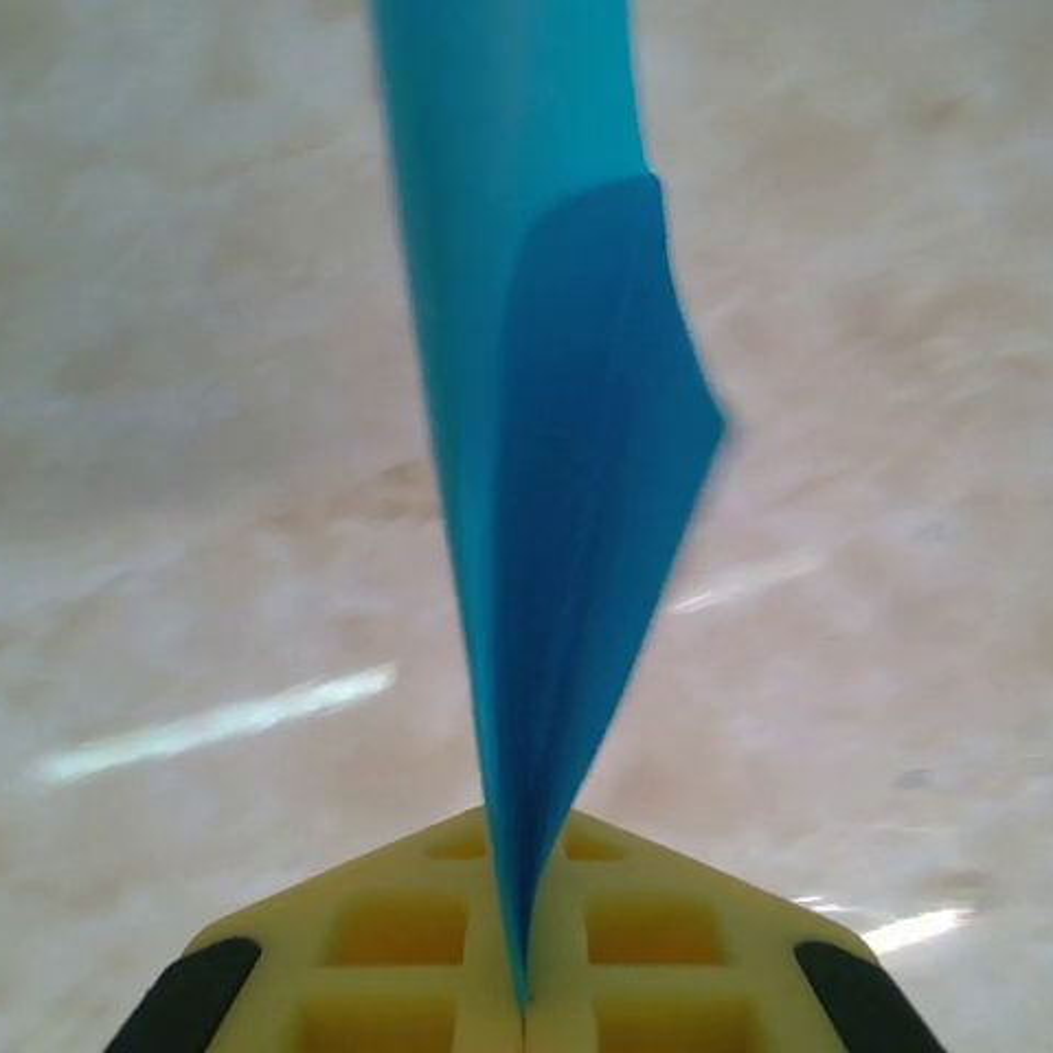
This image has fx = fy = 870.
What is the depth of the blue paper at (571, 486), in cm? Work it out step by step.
Actual span ≈ 8.7 cm
Edges: (444, 505), (708, 466)
Span in pixels = sqrt((708 - 444)^2 + (505 - 466)^2) = 267 px
Depth = focal length * actual span / span in pixels = 870 * 8.7 / 267 = 28.3 cm
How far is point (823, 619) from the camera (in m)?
0.280
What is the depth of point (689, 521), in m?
0.278
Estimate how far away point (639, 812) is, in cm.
26.6
